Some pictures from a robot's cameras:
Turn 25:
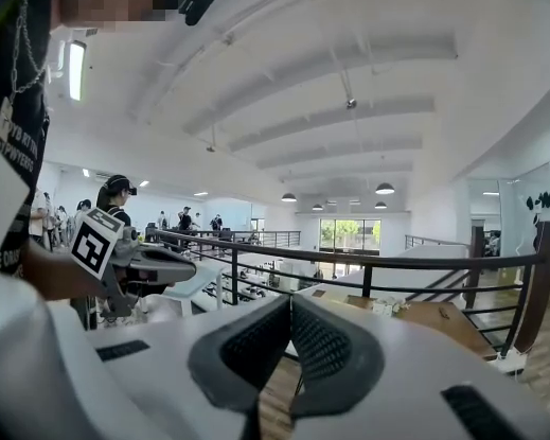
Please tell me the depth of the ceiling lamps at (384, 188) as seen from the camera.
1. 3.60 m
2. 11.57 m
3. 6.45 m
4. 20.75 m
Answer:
1
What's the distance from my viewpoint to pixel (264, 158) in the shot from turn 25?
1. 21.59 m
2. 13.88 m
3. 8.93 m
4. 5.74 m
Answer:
4
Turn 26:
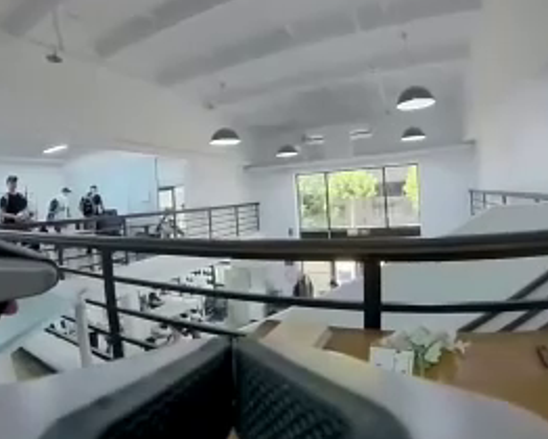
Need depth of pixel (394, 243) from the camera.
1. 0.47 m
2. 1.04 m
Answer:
2
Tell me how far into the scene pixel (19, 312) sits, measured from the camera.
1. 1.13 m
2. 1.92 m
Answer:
1
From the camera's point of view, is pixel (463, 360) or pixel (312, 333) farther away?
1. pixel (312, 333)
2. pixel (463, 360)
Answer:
1
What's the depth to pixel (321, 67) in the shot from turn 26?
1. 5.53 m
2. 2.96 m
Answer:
1
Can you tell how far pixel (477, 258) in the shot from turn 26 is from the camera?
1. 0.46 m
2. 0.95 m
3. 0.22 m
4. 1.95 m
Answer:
2
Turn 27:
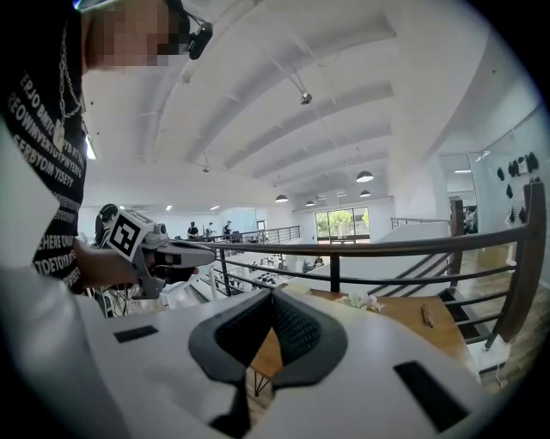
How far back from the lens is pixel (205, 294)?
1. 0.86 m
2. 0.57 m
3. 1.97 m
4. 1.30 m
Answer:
3
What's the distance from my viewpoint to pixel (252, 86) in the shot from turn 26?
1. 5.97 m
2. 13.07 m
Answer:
1
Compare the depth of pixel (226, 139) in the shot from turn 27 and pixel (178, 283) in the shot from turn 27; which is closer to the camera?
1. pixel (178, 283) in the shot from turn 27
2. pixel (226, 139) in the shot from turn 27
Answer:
1
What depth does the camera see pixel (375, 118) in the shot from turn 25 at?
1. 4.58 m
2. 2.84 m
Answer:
2
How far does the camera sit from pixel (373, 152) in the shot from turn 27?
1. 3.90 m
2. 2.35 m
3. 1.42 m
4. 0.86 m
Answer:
1
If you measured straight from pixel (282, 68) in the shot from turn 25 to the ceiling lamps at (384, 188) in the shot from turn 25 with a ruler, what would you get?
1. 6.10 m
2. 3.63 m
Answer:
2
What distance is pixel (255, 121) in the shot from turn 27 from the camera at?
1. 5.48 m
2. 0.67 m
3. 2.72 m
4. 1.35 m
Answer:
3
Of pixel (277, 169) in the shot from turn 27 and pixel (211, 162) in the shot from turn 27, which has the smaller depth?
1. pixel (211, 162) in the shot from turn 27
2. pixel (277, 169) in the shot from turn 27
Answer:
1
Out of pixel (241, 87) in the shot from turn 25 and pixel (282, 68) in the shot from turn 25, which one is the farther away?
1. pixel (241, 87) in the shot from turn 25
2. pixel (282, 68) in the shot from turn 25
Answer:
1
